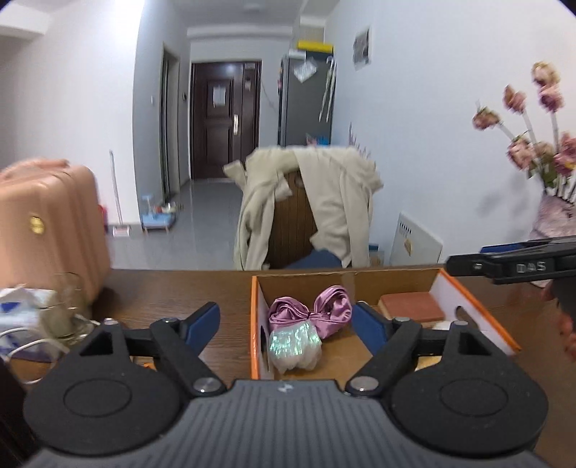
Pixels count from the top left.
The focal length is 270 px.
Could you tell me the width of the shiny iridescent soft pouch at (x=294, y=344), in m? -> 0.061 meters
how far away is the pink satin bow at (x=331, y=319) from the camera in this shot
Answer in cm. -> 34.4 centimeters
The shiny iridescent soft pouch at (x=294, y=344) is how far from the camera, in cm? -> 28.5 centimeters
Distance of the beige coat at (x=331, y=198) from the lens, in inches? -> 38.7 inches
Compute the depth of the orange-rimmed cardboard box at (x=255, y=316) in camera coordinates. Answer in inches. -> 11.7 inches
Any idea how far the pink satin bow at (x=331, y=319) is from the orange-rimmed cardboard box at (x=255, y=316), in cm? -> 10.8 centimeters
